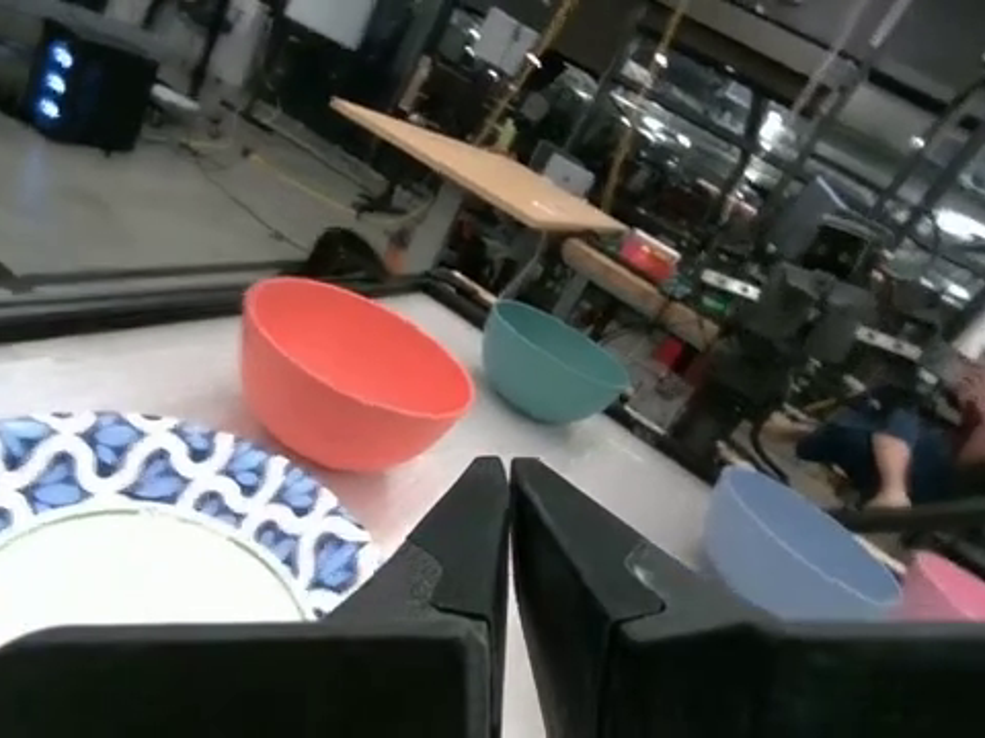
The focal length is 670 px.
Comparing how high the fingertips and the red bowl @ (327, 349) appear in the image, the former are lower.
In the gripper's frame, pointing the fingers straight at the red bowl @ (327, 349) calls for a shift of 4in left and 4in down.
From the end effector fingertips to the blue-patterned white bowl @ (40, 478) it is 9in.
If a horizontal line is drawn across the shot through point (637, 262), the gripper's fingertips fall below it.
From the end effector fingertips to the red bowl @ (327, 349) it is 15in.
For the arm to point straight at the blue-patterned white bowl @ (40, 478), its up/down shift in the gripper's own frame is 3in down.
